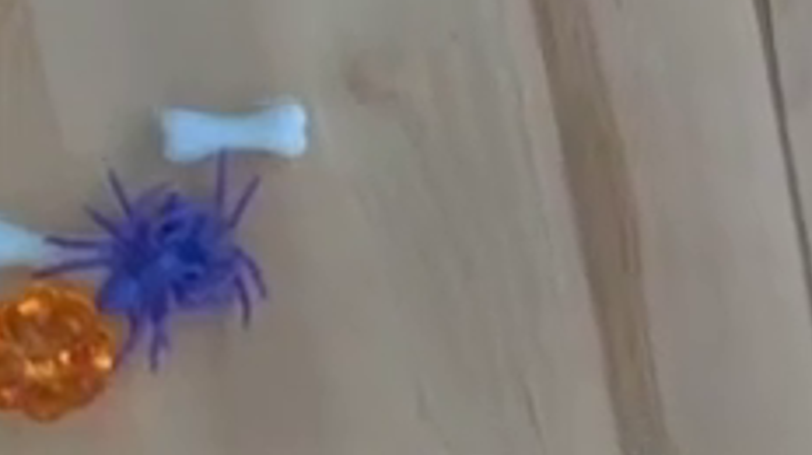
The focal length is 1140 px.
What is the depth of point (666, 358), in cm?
22.0
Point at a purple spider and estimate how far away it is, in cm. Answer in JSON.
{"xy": [169, 257], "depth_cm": 19.4}
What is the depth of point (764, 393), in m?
0.224
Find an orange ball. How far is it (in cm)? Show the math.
Position in the image: (47, 344)
Edge pixels: (15, 296), (73, 412)
Span in pixels = √((73 − 15)² + (412 − 296)²) = 130 px
Physical span ≈ 2.1 cm
Depth = focal length × physical span ÷ span in pixels = 1140 × 2.1 ÷ 130 = 18.4 cm
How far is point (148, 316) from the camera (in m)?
0.195
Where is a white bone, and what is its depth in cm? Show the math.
Position in the image: (271, 131)
Edge pixels: (166, 137), (306, 128)
Span in pixels = √((306 − 166)² + (137 − 128)²) = 140 px
Physical span ≈ 2.4 cm
Depth = focal length × physical span ÷ span in pixels = 1140 × 2.4 ÷ 140 = 19.5 cm
